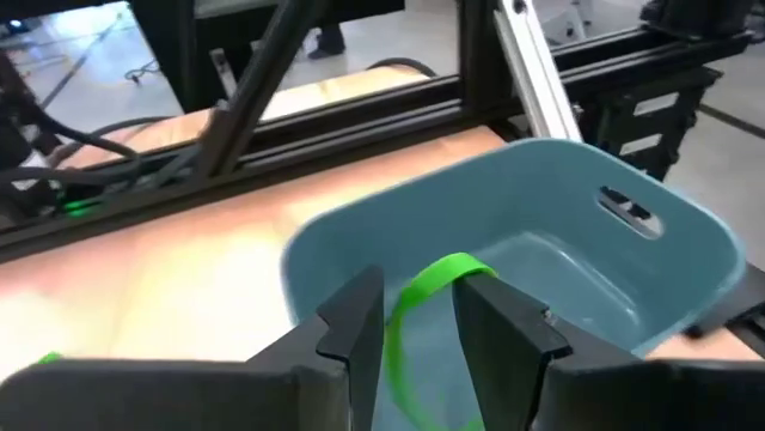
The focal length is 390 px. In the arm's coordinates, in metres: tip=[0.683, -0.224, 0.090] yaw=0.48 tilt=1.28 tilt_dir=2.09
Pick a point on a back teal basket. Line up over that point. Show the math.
Back teal basket: pixel (508, 208)
Going straight down, the gripper lands at: (436, 419)
Error right in the image ≈ 0.049 m
Error up in the image ≈ 0.093 m
Image right, in the arm's axes = (cos(yaw), sin(yaw)) = (cos(0.48), sin(0.48)) = (0.887, 0.462)
Image up, in the arm's axes = (-sin(yaw), cos(yaw)) = (-0.462, 0.887)
Move = error right * image right + error up * image up = 0.049 * (0.887, 0.462) + 0.093 * (-0.462, 0.887) = (0.000, 0.105) m
New position = tip + move = (0.683, -0.224) + (0.000, 0.105) = (0.683, -0.119) m
Length of the move = sqrt(0.000^2 + 0.105^2) = 0.105 m
Lined up before the move (within 0.02 m)? 0.105 >= 0.02, so no
